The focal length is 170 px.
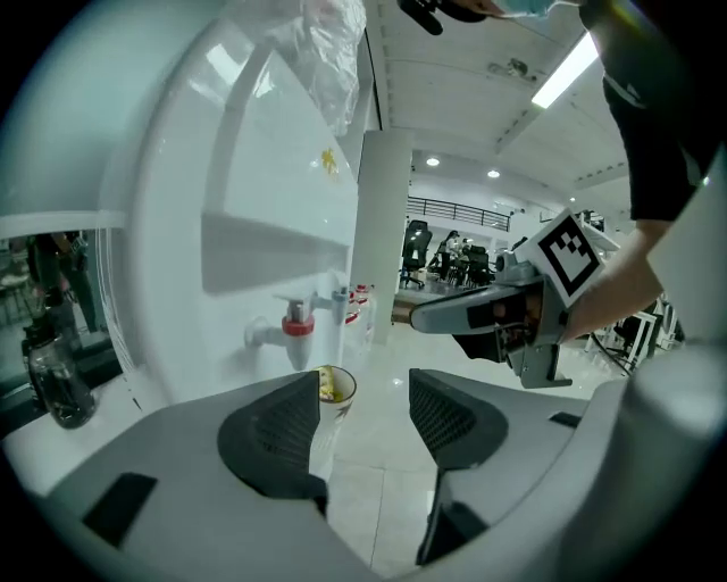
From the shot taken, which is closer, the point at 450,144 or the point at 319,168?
the point at 319,168

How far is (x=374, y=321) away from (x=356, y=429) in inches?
35.96

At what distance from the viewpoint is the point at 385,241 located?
1389 mm

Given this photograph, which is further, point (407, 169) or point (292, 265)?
point (407, 169)

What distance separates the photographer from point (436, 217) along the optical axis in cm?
606.5

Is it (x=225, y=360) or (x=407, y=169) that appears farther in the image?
(x=407, y=169)

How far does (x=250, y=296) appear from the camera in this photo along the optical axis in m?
0.12

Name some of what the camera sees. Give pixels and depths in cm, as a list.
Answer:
- red tap (298, 330): 12.4 cm

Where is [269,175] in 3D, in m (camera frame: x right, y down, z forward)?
(-0.054, -0.065, 0.080)

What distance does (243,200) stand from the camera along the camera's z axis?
6.9 cm

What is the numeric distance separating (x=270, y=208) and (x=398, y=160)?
5.283ft

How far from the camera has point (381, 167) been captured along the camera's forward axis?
4.230ft

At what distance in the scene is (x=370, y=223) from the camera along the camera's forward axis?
1386mm

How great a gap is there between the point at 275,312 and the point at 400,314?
2.22 meters

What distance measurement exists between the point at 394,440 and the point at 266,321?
0.90 meters

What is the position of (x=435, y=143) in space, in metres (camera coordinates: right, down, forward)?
(1.276, -2.609, 2.383)

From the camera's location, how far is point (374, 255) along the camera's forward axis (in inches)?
56.03

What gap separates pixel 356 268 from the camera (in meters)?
1.47
